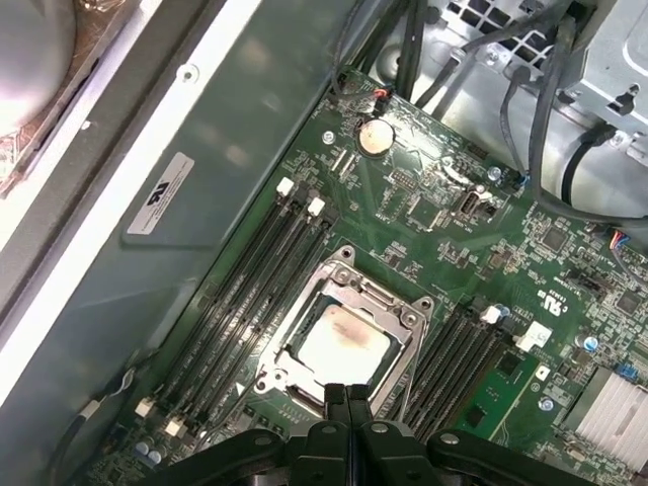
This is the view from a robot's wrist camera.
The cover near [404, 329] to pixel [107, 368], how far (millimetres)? around 156 millimetres
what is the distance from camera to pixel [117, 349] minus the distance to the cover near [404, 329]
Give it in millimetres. around -44 millimetres
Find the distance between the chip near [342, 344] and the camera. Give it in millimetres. around 231 millimetres
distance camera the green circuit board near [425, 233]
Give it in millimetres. around 239 millimetres
